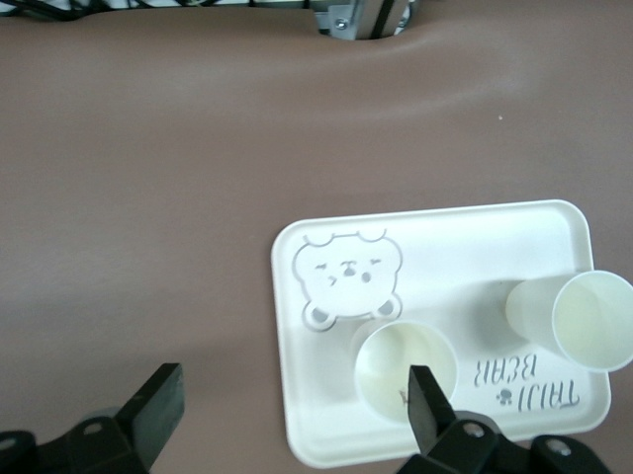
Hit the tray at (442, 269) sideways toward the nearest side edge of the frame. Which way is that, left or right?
Right.
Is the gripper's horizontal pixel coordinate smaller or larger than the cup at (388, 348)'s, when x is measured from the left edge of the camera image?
Smaller.
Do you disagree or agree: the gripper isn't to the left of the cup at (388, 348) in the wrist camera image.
Disagree.
